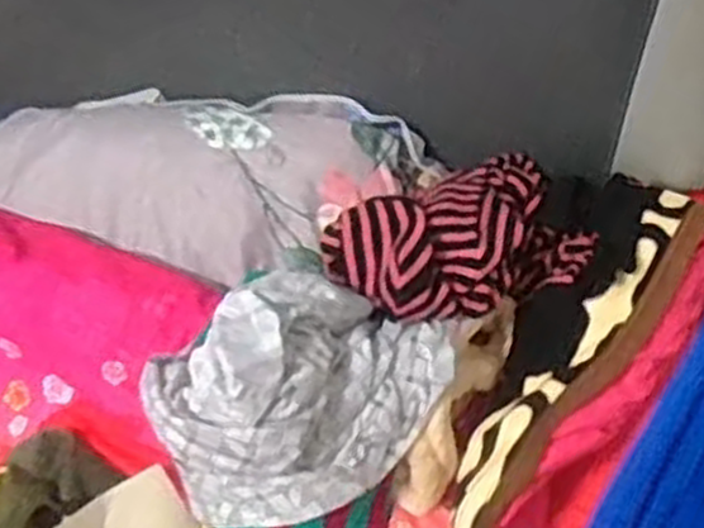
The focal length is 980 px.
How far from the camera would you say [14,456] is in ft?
2.969

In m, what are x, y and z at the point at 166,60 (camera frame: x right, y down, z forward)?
(-0.168, -0.193, 1.012)

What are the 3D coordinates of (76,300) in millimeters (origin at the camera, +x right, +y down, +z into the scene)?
(-225, 33, 909)

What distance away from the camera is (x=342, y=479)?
0.807 meters

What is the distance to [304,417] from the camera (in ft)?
2.533

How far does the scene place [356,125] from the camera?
3.227 ft

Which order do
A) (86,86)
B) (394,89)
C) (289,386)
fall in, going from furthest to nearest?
(86,86), (394,89), (289,386)

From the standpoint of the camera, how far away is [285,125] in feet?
3.228

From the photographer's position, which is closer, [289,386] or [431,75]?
[289,386]

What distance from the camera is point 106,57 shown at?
3.386 feet

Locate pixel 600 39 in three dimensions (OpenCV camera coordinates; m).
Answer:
(0.212, -0.192, 0.817)

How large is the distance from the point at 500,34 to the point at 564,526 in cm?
46.7

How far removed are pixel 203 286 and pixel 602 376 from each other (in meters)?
0.367

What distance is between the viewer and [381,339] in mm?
837

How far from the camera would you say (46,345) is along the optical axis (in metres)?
0.921

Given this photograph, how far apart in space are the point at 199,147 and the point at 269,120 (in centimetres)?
6.9

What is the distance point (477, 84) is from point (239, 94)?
24.1cm

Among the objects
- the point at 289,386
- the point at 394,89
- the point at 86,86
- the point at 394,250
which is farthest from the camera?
the point at 86,86

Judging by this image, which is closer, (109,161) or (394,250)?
(394,250)

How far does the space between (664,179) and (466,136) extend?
7.94 inches

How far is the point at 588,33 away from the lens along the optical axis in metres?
0.819

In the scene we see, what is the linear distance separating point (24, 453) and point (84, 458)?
0.157 feet
